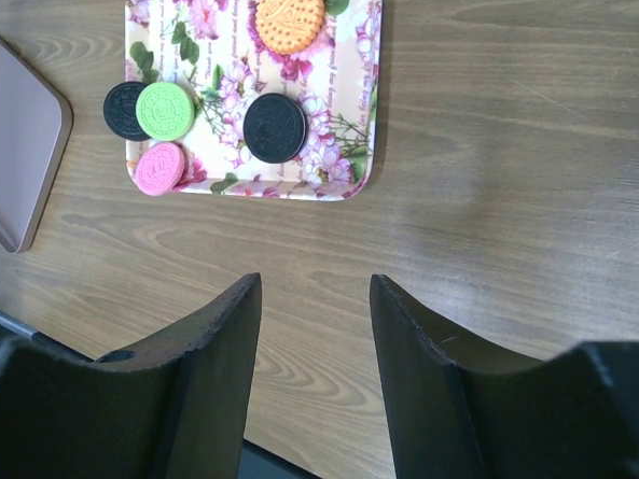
Input: Straight-line distance, gripper fingertips to the pink cookie at (162, 164)? Spell it out.
Output: Twenty-two centimetres
Input: From the tips of the fingers, how far is it to the tray at (190, 37)? Spell it out.
Output: Twenty-five centimetres
Input: Would the gripper have to move left or right to meet the green round cookie at (164, 104)?
Output: Left
Input: Current distance from fingertips to the black cookie at (276, 128)? Spell it out.
Output: Fifteen centimetres
Input: Along the line the hand is pointing, how far ahead of the fingertips does the green round cookie at (164, 104) lie? Spell it out.
Output: Nineteen centimetres
